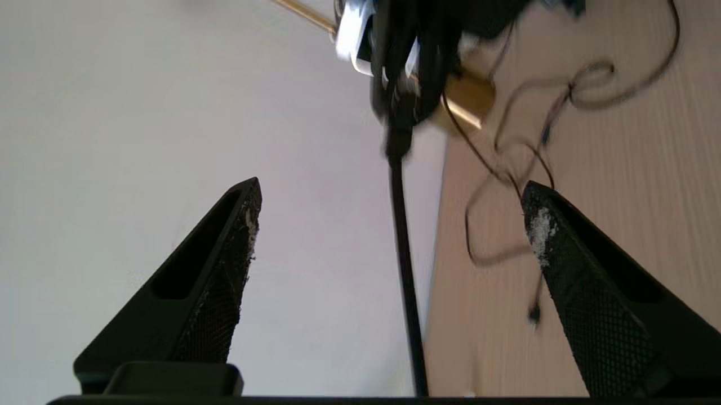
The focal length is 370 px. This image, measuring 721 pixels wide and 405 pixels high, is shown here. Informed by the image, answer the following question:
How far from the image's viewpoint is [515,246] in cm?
47.7

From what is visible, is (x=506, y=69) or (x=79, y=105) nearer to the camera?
(x=79, y=105)

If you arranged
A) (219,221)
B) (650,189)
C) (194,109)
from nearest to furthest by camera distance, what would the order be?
1. (219,221)
2. (650,189)
3. (194,109)

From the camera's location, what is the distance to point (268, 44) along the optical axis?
575mm

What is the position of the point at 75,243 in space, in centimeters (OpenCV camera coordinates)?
(-31.2, 4.2, 38.7)

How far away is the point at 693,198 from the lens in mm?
331

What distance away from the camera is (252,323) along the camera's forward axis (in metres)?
0.449

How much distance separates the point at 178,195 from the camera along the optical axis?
45.0 cm

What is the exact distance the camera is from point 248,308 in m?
0.451

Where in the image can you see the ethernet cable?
[403,253]

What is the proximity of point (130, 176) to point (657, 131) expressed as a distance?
58.6cm

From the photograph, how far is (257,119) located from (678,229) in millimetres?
505

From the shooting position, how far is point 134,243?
0.413 metres

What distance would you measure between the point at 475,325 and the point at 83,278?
1.517ft

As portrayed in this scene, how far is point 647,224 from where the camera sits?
35.3 centimetres

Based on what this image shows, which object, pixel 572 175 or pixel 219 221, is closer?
pixel 219 221

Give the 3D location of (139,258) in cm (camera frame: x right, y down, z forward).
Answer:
(-25.8, 6.1, 41.1)

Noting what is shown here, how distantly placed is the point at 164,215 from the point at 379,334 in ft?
1.068
